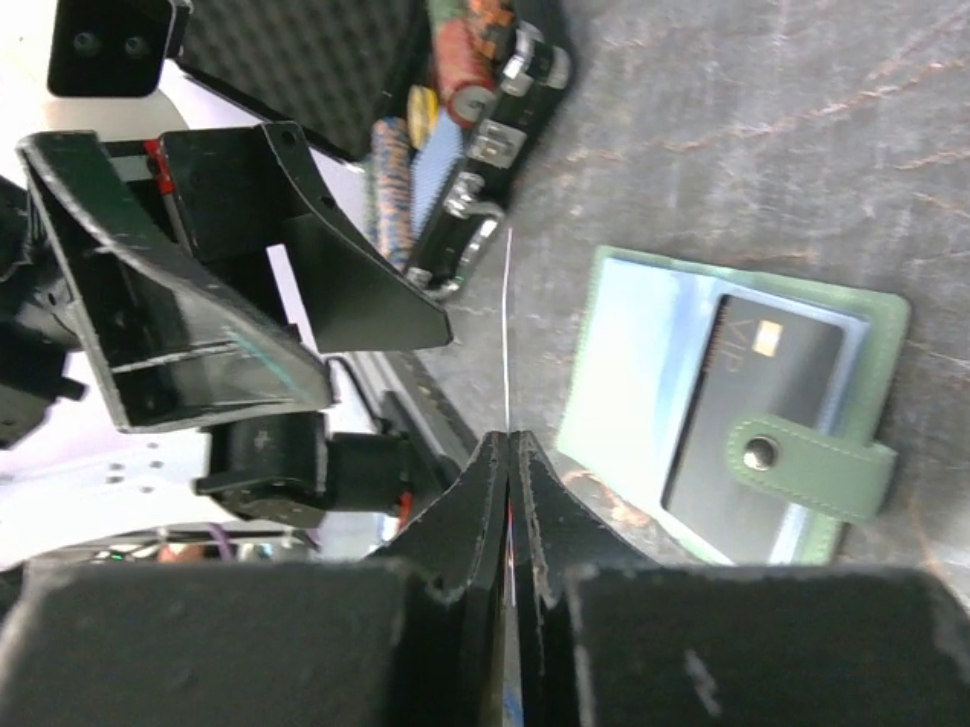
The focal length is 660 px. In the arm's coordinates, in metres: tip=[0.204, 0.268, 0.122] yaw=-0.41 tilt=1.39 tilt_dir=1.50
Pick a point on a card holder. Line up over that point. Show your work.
Card holder: pixel (827, 472)
Spot straight below the gripper: (767, 469)
Error right in the picture ~ 0.012 m
Error up in the picture ~ -0.002 m
Picture right, in the arm's axes = (cos(yaw), sin(yaw)) = (cos(-0.41), sin(-0.41)) = (0.917, -0.399)
Picture up, in the arm's axes = (-sin(yaw), cos(yaw)) = (0.399, 0.917)
Move = error right * picture right + error up * picture up = 0.012 * (0.917, -0.399) + (-0.002) * (0.399, 0.917) = (0.010, -0.007) m
New position = tip + move = (0.204, 0.268) + (0.010, -0.007) = (0.214, 0.261) m
Length of the move = sqrt(0.010**2 + (-0.007)**2) = 0.012 m
Lined up before moving (within 0.02 m)? 0.012 < 0.02, so yes
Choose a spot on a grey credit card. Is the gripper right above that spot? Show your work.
Grey credit card: pixel (773, 355)
Spot straight below the gripper: (767, 469)
Error right in the picture ~ -0.010 m
Error up in the picture ~ 0.040 m
Picture right, in the arm's axes = (cos(yaw), sin(yaw)) = (cos(-0.41), sin(-0.41)) = (0.917, -0.399)
Picture up, in the arm's axes = (-sin(yaw), cos(yaw)) = (0.399, 0.917)
Move = error right * picture right + error up * picture up = -0.010 * (0.917, -0.399) + 0.040 * (0.399, 0.917) = (0.007, 0.041) m
New position = tip + move = (0.204, 0.268) + (0.007, 0.041) = (0.211, 0.309) m
Length of the move = sqrt(0.007**2 + 0.041**2) = 0.042 m
Lined up (within 0.02 m)? 0.042 >= 0.02, so no
